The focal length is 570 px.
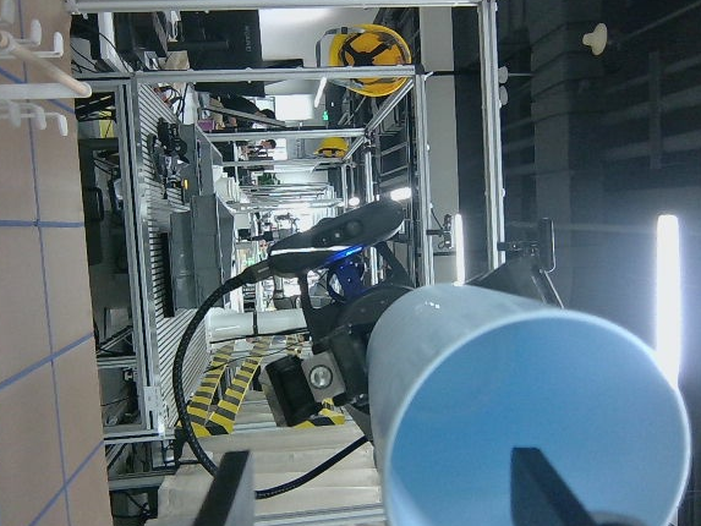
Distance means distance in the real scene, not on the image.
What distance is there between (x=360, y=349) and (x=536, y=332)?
137 millimetres

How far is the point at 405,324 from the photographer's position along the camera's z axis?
0.692ft

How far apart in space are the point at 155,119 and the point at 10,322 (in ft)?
4.515

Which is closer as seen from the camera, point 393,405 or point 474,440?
point 393,405

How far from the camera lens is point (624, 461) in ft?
0.571

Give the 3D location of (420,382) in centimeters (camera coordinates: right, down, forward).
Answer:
(1.9, 3.2, 15.4)

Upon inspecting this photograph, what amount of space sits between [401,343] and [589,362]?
2.32 inches

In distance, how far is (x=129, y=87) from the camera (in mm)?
1810

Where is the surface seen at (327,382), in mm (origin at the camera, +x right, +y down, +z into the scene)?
(-13, 67, 320)

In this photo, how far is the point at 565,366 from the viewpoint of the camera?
18.5 centimetres

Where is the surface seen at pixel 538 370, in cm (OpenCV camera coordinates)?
(6.4, 3.6, 19.5)

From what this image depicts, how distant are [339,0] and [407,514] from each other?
1.406 metres

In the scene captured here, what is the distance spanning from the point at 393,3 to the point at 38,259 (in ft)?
3.304

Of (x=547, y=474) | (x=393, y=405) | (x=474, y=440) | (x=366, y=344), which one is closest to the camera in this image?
(x=547, y=474)

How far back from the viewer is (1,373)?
0.809m

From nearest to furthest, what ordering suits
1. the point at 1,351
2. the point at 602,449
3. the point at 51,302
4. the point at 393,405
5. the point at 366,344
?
the point at 393,405 → the point at 602,449 → the point at 366,344 → the point at 1,351 → the point at 51,302

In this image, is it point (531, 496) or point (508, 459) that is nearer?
point (531, 496)

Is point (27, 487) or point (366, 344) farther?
point (27, 487)

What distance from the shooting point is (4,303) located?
83.5cm

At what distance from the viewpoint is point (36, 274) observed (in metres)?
0.947

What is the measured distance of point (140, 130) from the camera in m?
1.820

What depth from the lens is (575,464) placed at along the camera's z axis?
0.614 feet

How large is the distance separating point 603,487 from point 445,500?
0.165ft
